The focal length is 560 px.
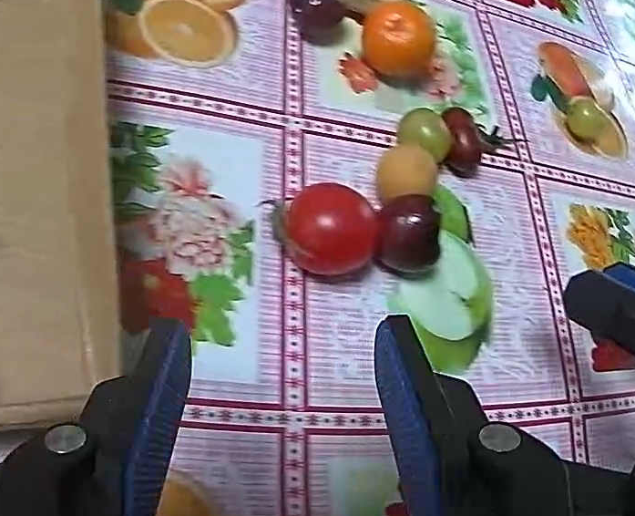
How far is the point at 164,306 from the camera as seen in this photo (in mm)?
183

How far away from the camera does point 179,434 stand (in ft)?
0.551

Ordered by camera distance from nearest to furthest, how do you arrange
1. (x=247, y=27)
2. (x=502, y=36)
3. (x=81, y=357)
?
(x=81, y=357), (x=247, y=27), (x=502, y=36)

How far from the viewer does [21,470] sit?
7.0 cm

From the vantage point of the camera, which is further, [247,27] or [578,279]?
[247,27]

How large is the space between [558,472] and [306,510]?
0.374 feet

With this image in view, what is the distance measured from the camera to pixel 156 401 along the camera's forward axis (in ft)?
0.306

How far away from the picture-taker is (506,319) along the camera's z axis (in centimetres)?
22.7

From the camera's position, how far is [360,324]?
0.205 m

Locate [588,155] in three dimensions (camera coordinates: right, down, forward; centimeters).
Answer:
(15.7, -5.5, 29.4)

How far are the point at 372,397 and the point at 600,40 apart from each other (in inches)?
12.81

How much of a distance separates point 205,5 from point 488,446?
0.234m

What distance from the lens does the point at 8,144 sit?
179 millimetres

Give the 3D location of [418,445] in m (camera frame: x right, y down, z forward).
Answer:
(0.017, 0.031, 0.088)

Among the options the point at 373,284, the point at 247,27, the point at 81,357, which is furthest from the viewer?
the point at 247,27

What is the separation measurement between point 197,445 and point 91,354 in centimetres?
4.4

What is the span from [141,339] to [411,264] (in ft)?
0.326

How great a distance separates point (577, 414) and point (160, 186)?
0.195 metres

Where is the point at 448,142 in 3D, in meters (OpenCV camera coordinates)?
(0.058, -0.049, 0.237)

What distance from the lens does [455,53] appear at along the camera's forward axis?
0.289m

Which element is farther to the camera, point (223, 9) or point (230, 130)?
point (223, 9)

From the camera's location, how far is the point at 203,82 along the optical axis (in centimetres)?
22.5
